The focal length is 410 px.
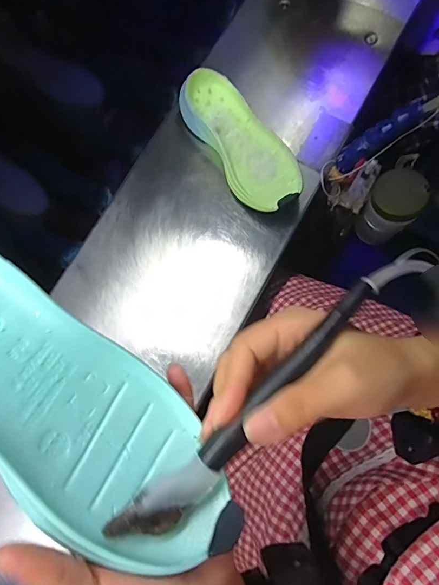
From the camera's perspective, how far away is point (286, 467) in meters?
0.411

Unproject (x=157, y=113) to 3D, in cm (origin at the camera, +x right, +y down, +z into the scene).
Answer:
(-9.9, -28.3, 64.3)

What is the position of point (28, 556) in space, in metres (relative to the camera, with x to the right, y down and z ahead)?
(-0.076, 0.105, 0.163)

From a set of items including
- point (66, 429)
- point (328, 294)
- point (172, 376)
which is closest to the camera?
point (66, 429)

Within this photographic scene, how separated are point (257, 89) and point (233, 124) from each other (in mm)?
92

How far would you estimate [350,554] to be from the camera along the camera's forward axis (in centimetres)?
32.3

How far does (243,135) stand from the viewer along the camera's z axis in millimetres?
552

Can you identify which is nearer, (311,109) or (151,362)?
(151,362)

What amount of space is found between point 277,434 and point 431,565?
177 millimetres

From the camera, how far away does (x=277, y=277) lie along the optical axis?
0.623 m

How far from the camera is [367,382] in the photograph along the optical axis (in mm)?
190

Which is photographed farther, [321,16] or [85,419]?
[321,16]

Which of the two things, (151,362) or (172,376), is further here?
(151,362)

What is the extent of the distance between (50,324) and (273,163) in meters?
0.402

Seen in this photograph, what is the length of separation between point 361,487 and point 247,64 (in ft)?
1.900

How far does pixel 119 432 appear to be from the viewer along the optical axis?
0.216 m

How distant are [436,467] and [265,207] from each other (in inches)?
12.85

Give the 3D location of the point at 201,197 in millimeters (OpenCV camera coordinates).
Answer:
(-25, -129, 552)

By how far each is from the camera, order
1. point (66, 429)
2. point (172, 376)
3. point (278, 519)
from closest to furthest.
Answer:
point (66, 429) → point (172, 376) → point (278, 519)

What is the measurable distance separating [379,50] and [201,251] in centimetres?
43.0

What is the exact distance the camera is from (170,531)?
0.200 meters

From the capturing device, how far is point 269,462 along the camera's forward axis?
43.0 centimetres

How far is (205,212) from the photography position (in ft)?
1.789
